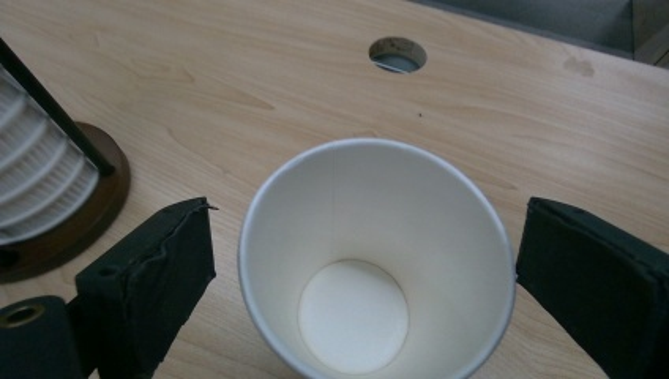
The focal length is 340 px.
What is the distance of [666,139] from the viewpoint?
24.8 cm

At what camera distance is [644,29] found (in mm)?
1286

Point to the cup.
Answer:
(355, 237)

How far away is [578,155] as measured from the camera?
23.8 centimetres

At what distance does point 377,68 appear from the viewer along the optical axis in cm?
28.2

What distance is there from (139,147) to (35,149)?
0.071 meters

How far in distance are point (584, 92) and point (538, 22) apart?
56.02 inches

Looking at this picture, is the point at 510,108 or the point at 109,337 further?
the point at 510,108

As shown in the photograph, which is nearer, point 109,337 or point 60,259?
point 109,337

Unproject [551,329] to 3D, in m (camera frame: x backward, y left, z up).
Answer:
(-0.174, -0.112, -0.072)

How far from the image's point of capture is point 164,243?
69mm

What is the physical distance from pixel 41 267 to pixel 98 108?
0.399 ft

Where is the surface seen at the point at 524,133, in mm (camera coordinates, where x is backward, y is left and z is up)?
(-248, -139, 40)

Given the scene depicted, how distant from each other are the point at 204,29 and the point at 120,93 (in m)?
0.096

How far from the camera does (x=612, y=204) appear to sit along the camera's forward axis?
0.217m

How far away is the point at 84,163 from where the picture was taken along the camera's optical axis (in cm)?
18.8

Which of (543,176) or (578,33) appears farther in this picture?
(578,33)

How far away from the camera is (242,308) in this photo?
6.92 inches
